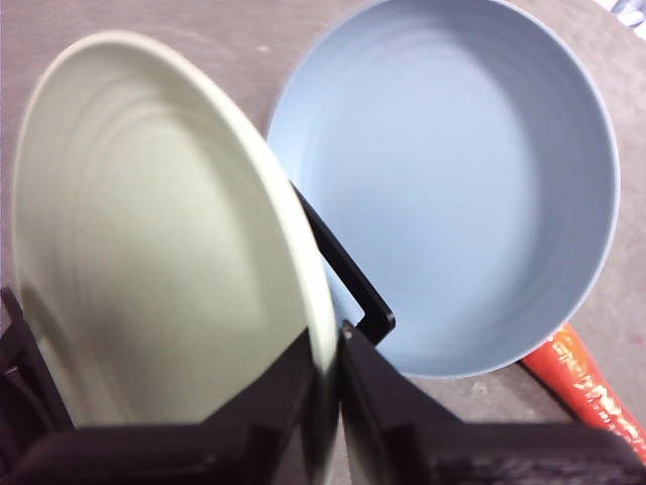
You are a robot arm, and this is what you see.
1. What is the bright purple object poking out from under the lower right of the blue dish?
It's orange-red, not purple.
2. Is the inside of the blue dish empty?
Yes, there is nothing in the blue dish.
3. How far off is the point at (521, 196) from whoever took this picture? No need to be exact. Use a full sentence.
The point at (521, 196) appears at a camera distance of 9 in.
4. What's the z-distance of the green plate located at (152, 254) from the camera? No need to be exact. Use a full sentence.
In this image, the depth of the green plate located at (152, 254) is roughly 7 in.
5. Measure the straight-line distance from the green plate located at (152, 254) to the point at (362, 111). No need to be exact. Use a full sentence.
The distance of the green plate located at (152, 254) from the point at (362, 111) is about 6 in.
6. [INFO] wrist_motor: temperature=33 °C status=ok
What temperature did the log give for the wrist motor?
33 °C
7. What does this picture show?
A black gripper holds a tilted pale green dish beside a light blue one on a greyish surface, with a shiny orange-red object partly under the blue dish.
